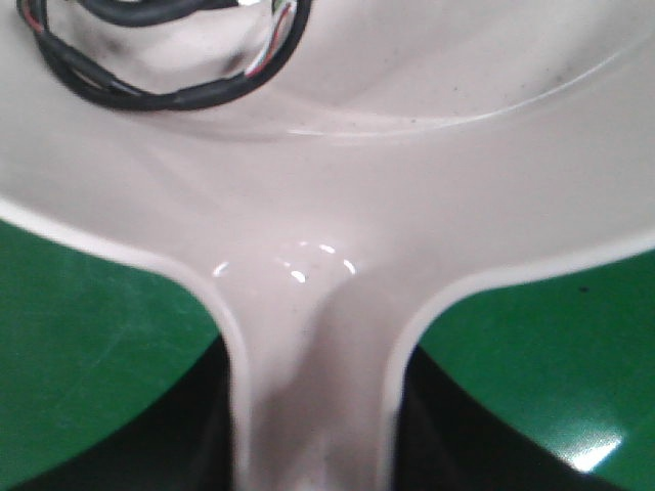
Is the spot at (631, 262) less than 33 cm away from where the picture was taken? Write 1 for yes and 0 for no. 1
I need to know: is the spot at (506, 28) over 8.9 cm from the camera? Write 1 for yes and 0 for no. 1
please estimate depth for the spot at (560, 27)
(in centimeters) Approximately 13.1 cm.
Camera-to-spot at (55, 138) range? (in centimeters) Approximately 11.0 cm.
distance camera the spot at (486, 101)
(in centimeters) Approximately 13.8 cm.
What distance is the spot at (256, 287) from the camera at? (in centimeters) Approximately 11.3 cm.
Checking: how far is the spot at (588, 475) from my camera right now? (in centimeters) Approximately 6.5 cm.
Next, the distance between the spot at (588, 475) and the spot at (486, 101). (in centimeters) Approximately 9.8 cm.
